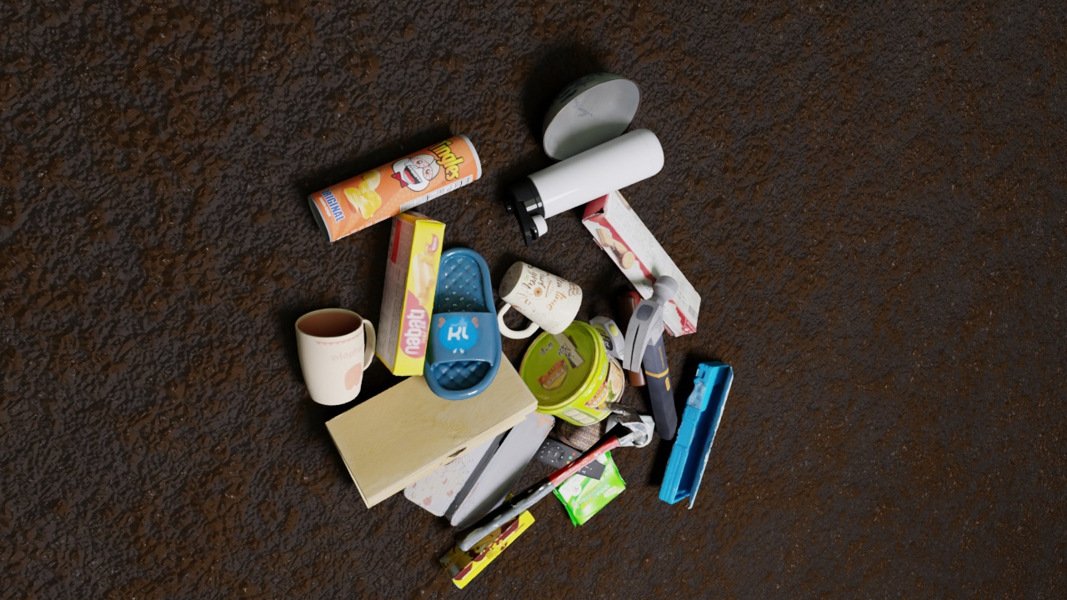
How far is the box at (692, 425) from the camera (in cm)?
129.5
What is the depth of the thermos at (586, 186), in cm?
105.6
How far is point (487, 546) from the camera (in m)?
1.147
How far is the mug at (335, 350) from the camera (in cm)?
98.0
